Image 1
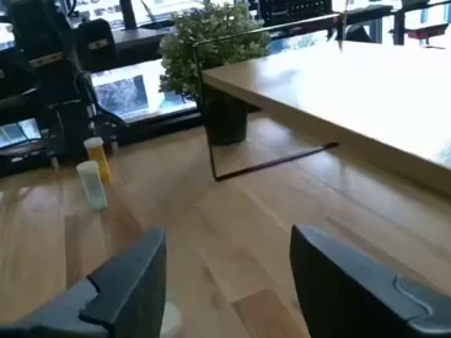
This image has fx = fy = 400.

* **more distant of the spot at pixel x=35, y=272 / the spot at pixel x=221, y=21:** the spot at pixel x=221, y=21
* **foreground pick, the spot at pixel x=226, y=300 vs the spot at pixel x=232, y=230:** the spot at pixel x=226, y=300
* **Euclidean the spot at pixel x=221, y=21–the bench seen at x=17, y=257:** 40.6 centimeters
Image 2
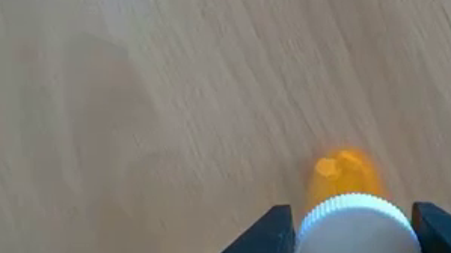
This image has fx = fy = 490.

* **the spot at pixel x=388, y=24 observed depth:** 15.2 centimeters
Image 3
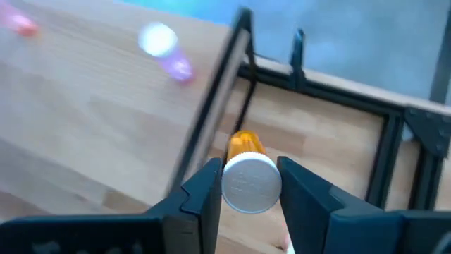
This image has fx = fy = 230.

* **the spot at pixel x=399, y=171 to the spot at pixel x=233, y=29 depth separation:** 9.7 centimeters
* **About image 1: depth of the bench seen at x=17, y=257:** 42.9 centimeters
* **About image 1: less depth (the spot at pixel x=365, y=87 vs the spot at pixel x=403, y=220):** the spot at pixel x=365, y=87
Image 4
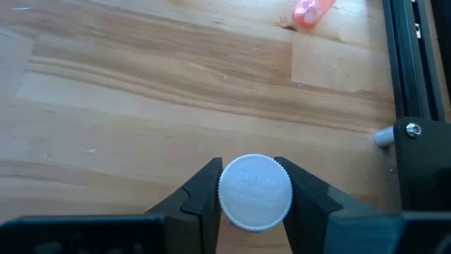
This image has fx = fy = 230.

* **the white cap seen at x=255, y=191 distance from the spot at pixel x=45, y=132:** 12.7 centimeters
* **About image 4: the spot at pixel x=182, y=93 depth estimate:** 15.2 centimeters
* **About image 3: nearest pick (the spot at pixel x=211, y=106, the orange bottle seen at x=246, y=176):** the orange bottle seen at x=246, y=176
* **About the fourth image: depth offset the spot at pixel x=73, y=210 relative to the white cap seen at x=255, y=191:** 4.4 centimeters
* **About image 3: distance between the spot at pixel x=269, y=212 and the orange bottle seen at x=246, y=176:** 26.7 centimeters
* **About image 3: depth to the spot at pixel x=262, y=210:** 9.7 centimeters
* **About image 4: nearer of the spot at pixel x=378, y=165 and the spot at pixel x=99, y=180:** the spot at pixel x=99, y=180
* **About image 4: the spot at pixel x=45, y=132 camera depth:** 12.9 centimeters
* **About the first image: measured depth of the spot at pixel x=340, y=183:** 49.7 centimeters
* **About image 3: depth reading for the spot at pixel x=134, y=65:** 24.6 centimeters
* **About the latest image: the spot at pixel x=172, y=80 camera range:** 15.3 centimeters
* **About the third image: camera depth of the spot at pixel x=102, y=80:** 24.7 centimeters
